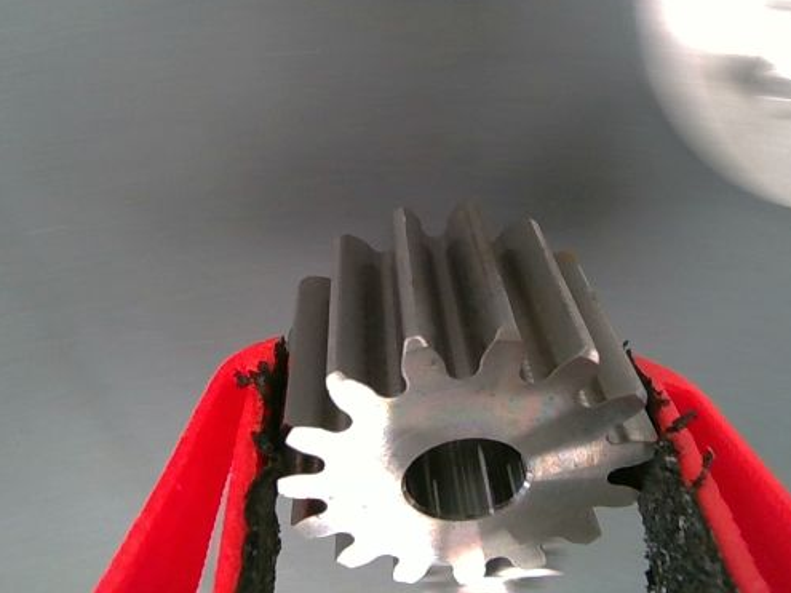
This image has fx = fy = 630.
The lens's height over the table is 127 mm.
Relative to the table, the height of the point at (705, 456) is 83 mm.
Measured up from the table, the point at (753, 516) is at 91 mm.
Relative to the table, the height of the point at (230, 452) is 79 mm.
